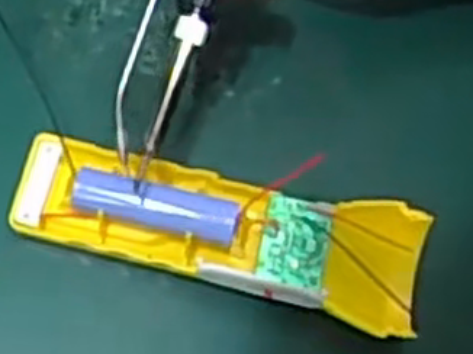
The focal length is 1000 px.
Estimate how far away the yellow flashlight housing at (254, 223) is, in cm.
40.4
